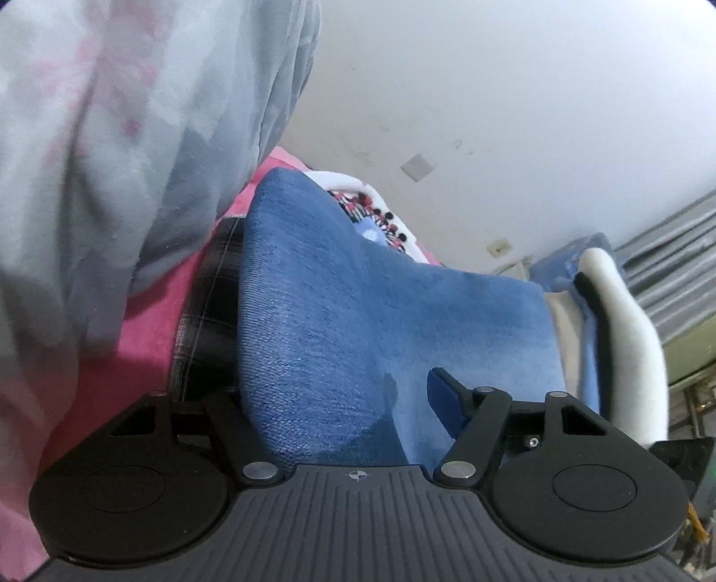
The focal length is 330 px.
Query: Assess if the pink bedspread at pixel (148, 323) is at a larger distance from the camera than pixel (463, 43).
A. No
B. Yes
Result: A.
